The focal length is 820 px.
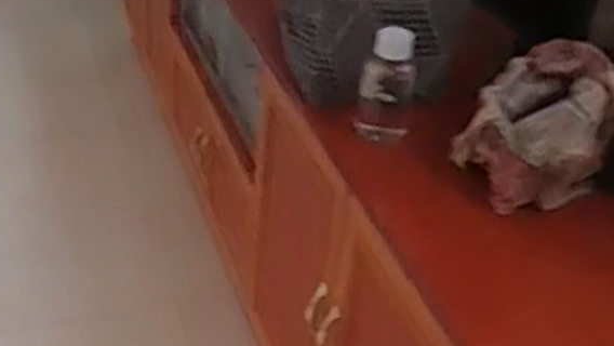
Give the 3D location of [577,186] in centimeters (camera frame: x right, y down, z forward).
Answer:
(32.3, 1.6, 101.7)

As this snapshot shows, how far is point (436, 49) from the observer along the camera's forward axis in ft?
3.84

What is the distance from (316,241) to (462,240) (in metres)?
0.44

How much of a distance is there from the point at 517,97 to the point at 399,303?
30.3 centimetres

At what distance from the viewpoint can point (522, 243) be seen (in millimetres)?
1054

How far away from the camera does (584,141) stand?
0.97 meters

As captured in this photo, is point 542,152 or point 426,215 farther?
point 426,215

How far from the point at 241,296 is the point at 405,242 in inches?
24.57

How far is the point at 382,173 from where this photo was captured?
1.14 meters

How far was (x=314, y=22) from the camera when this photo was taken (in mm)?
1146

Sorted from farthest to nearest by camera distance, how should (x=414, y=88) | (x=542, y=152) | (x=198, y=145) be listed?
(x=198, y=145), (x=414, y=88), (x=542, y=152)

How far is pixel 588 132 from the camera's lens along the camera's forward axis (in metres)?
0.98

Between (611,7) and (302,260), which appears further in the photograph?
(302,260)

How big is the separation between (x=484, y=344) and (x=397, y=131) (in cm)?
29.5

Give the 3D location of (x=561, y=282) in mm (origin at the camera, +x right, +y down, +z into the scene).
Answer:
(308, 133, 1028)

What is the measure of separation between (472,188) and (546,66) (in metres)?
0.18

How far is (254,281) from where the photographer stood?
1.62 metres

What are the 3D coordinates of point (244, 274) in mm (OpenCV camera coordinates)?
(-124, 202, 1642)

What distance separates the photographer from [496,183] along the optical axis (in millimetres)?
1005

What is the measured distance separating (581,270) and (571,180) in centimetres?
11.5

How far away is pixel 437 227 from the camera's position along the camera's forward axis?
1099 mm

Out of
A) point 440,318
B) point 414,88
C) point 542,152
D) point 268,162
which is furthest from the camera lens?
point 268,162
